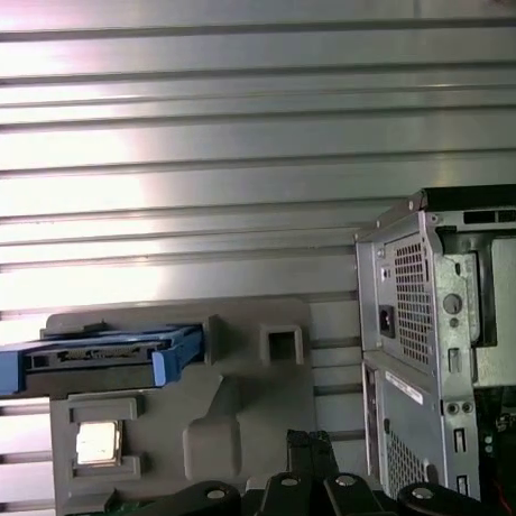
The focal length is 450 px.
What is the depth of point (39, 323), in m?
0.370
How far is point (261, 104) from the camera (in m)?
0.383
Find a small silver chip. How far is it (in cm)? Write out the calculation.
Position in the image: (99, 438)
Opposite edges: (76, 443), (119, 443)
Span in pixels = 119 - 76 = 43 px
Real span ~ 3.4 cm
Distance = focal length * real span / span in pixels = 450 * 3.4 / 43 = 35.6 cm
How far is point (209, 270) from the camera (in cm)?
37.7
